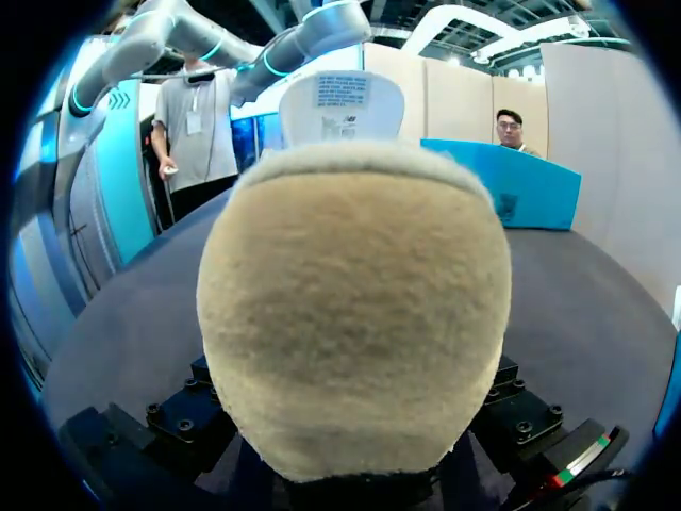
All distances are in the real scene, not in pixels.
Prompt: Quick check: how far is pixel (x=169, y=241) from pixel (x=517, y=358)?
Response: about 51.3 centimeters

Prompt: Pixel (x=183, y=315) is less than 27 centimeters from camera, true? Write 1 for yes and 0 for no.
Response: 1

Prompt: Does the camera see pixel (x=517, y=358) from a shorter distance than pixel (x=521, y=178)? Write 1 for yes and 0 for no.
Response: 1

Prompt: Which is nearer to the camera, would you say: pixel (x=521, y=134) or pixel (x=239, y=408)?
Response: pixel (x=239, y=408)

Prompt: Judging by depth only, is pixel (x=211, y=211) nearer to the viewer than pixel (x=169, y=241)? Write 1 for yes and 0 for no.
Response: 0

